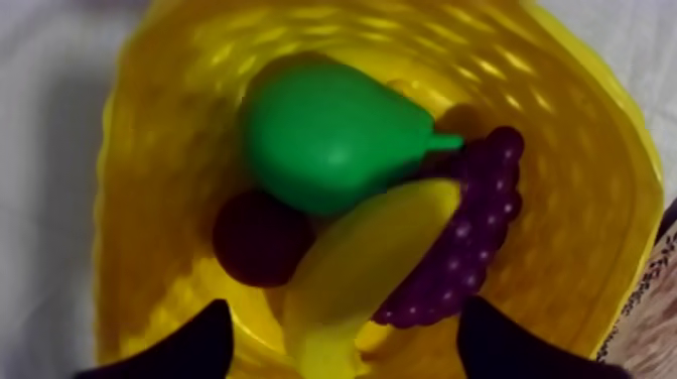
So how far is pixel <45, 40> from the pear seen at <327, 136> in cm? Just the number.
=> 21.6
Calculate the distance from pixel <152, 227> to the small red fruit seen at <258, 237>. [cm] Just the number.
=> 5.3
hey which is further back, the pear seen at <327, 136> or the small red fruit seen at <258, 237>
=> small red fruit
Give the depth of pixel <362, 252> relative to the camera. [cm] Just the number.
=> 15.6
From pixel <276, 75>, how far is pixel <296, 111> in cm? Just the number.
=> 2.5
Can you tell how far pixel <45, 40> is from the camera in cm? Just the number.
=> 19.5
